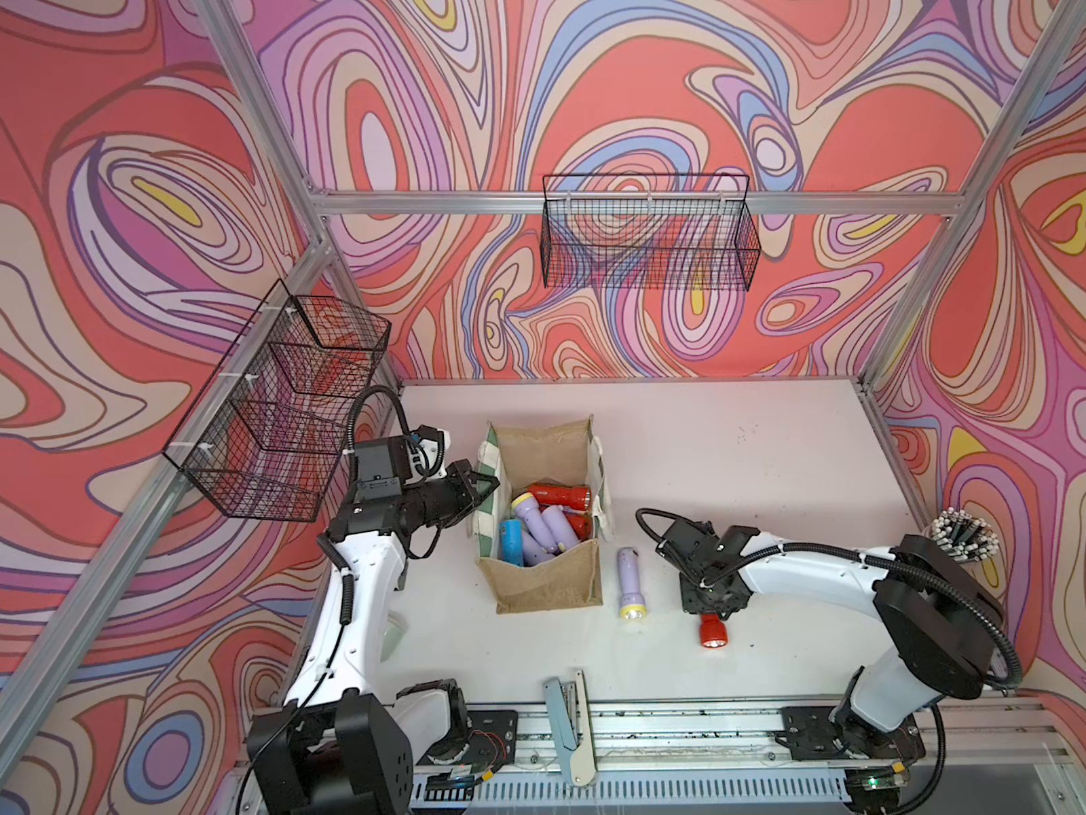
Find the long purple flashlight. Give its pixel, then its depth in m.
(552, 522), 0.886 m
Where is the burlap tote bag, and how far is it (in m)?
(540, 533), 0.897 m
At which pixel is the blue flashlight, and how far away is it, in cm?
(511, 538), 85.6 cm
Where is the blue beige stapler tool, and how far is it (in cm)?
(569, 701), 76.2 cm
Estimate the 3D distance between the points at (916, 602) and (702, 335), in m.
0.808
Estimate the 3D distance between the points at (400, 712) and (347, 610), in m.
0.186
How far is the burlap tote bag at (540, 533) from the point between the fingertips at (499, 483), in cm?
15.2
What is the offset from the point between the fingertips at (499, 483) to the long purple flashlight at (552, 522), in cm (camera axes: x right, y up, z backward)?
7.3, -8.0, -9.2
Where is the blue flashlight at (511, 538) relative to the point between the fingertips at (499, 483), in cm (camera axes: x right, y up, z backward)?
0.6, -10.1, -6.1
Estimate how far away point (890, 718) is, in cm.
60.6
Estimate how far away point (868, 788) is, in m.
0.718
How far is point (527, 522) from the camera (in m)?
0.909
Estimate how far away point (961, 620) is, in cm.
47.0
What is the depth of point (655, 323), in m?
1.146
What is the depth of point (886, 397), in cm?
120.8
